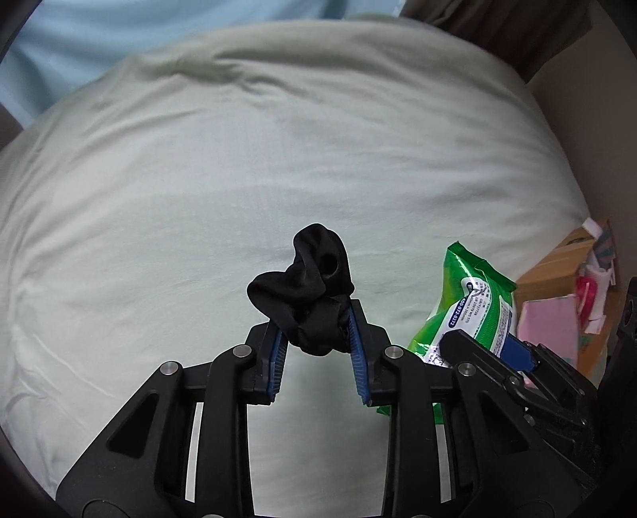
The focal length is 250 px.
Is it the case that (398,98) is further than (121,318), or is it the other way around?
(398,98)

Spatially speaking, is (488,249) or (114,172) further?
(488,249)

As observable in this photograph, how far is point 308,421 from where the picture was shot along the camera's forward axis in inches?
6.57

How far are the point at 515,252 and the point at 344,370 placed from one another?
273 millimetres

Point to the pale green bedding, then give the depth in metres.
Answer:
(239,159), 0.230 metres

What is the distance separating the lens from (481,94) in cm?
31.7

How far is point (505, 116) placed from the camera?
31.7 cm

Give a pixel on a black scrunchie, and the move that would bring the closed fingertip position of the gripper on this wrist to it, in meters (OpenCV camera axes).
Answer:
(307,289), offset (-0.005, -0.017, -0.029)

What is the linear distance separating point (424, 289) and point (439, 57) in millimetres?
392

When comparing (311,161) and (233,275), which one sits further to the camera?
(311,161)

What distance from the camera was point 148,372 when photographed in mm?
157

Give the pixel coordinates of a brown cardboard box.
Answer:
(557,275)

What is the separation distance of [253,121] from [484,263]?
0.26 metres

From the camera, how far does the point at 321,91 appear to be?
25.5 centimetres

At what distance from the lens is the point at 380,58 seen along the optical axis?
0.884 feet

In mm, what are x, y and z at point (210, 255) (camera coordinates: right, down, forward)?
(-94, 8, 199)

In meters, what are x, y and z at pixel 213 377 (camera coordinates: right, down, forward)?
(-0.032, 0.040, 0.062)

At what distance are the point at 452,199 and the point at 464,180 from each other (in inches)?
1.53

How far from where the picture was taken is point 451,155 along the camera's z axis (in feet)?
0.86

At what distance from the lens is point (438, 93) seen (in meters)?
0.29
